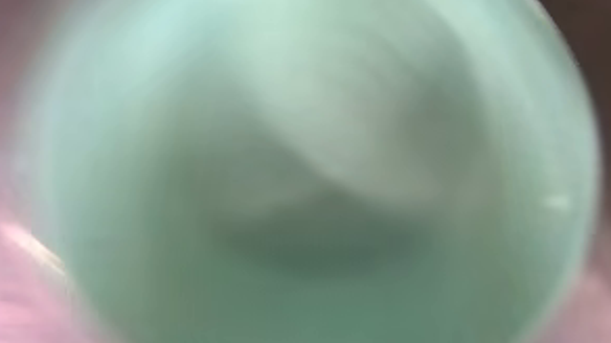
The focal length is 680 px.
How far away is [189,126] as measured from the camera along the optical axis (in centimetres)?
19.5

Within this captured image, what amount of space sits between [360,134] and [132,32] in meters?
0.066

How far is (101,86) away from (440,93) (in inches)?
3.59

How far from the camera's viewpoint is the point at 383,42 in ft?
0.586

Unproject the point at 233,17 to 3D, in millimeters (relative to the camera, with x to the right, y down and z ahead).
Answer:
(-18, -39, 180)

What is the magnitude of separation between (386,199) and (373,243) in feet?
0.044

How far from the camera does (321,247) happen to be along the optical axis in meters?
0.200

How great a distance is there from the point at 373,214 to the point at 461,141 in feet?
0.110

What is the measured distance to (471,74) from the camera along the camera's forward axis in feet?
0.587

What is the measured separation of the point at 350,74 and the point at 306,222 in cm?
4.6

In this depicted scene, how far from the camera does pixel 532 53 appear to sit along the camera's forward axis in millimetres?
172

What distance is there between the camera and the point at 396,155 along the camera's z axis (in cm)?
19.3

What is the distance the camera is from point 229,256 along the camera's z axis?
198 mm

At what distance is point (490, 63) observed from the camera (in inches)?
6.93

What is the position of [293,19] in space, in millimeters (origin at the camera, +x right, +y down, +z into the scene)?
(-2, -39, 179)

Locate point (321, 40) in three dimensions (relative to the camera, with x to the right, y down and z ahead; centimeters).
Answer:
(0.5, -3.4, 18.0)

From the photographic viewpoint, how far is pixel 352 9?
0.176 meters
